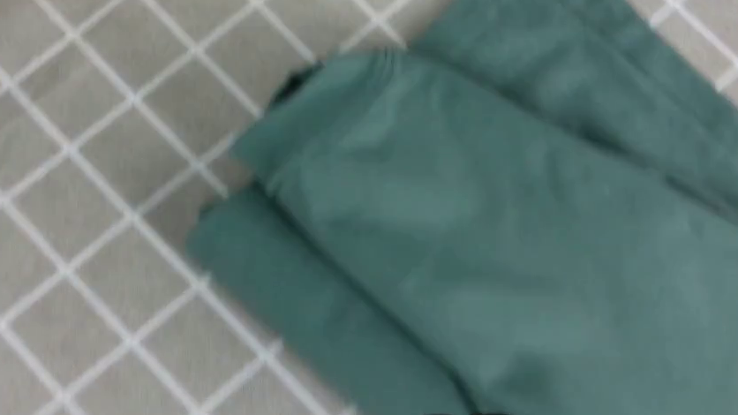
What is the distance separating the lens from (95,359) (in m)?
0.384

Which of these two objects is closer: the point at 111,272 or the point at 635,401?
the point at 635,401

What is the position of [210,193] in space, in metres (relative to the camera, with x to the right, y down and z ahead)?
(-0.077, -0.006, 0.400)

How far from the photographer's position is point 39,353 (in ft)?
1.269

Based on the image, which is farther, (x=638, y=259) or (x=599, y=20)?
(x=599, y=20)

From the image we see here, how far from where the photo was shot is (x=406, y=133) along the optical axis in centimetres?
35.1

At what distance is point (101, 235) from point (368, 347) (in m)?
0.148

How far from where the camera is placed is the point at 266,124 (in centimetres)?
37.1

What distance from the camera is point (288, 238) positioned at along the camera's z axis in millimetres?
350

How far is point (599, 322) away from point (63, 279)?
251 mm

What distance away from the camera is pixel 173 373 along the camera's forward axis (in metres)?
0.379

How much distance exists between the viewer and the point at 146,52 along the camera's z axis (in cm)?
42.2

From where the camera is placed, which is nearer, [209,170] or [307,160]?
[307,160]

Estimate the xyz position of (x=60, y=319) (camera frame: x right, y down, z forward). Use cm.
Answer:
(-14.4, 5.3, 39.0)

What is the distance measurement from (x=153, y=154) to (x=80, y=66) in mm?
60

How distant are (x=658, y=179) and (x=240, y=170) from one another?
0.199m

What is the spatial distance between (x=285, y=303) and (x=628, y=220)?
0.153 metres

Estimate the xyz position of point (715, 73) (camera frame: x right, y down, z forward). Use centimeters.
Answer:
(17.2, -6.7, 39.2)

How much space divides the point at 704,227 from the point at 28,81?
0.332 m

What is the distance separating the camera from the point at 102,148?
1.348ft

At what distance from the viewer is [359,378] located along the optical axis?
13.32 inches
